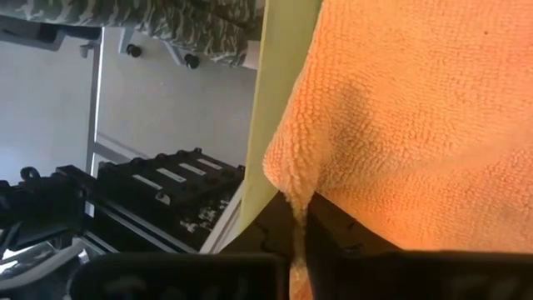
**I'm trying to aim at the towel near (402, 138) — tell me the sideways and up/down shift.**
45 millimeters to the right, 22 millimeters up

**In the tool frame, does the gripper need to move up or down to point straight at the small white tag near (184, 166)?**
down

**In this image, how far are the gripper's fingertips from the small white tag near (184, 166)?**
around 319 millimeters

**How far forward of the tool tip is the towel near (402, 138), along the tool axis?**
around 10 millimeters

